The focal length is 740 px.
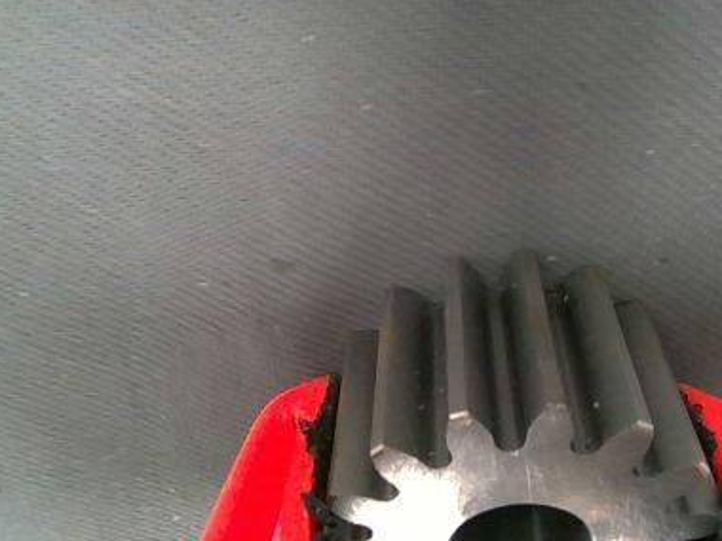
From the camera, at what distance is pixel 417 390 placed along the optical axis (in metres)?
0.08

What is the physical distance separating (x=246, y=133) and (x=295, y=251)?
1.5 cm

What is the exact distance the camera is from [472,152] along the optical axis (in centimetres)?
7.7

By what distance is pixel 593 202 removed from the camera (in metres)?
0.08

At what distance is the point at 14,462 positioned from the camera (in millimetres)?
107

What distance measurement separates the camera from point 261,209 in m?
0.08

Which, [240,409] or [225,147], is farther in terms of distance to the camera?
[240,409]

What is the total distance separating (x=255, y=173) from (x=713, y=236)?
0.05m

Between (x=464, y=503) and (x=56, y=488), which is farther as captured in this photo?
(x=56, y=488)

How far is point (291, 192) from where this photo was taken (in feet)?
0.27

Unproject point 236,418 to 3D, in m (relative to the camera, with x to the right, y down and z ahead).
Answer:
(-0.016, 0.019, 0.101)

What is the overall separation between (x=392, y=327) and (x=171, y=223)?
27mm

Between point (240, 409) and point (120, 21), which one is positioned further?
point (240, 409)

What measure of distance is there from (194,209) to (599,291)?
46mm

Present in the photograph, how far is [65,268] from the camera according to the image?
8.8 cm

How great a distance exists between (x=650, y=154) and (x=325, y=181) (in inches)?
1.38

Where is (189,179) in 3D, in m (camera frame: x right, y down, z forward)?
(-0.018, -0.010, 0.081)

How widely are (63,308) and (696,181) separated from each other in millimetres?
75

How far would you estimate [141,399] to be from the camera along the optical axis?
100 mm

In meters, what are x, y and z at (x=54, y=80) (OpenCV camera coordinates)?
(-0.030, -0.019, 0.075)

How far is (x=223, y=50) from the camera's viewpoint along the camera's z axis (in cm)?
7.2
